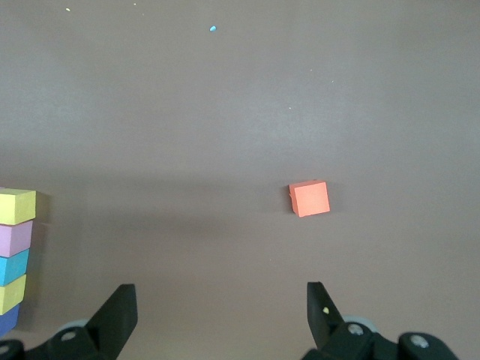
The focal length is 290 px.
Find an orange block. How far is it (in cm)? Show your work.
Pixel: (309, 195)
Edge pixels: (292, 201), (327, 194)
Size in the image = √((327 − 292)² + (201 − 194)²) = 36 px
Real size ≈ 6.7 cm
Distance from the camera = focal length × real size / size in the image = 290 × 6.7 / 36 = 54.0 cm
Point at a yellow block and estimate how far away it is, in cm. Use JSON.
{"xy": [17, 202], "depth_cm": 56.4}
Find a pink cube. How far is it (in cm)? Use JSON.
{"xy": [16, 238], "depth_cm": 58.4}
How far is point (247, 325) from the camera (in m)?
0.654
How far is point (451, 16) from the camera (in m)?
0.575
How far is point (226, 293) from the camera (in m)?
0.644
